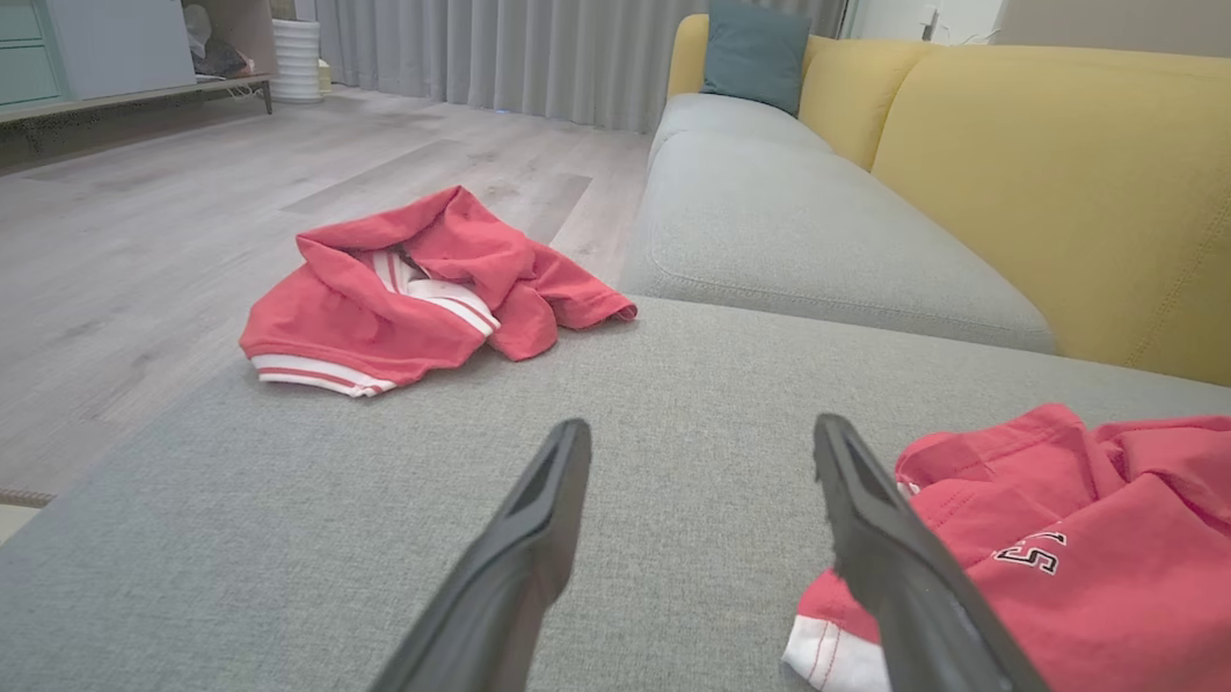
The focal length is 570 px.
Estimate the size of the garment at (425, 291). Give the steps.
Physical span ≈ 19.7 cm
Endpoints: (242, 348), (556, 252)
Apparent span = √((556 - 242)² + (348 - 252)²) = 328 px
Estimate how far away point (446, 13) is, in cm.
320.5
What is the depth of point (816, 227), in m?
0.796
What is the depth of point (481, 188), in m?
1.965
